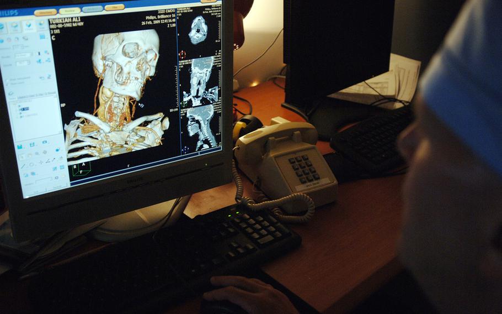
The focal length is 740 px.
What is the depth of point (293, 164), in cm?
154.6
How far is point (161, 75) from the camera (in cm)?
135.5
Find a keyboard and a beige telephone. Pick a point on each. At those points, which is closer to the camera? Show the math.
Keyboard: pixel (374, 141), depth ≈ 174.9 cm
Beige telephone: pixel (287, 163), depth ≈ 154.5 cm
Depths: 154.5 < 174.9
Answer: beige telephone
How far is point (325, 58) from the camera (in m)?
1.814
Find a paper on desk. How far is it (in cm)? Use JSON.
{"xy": [386, 84], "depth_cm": 207.9}
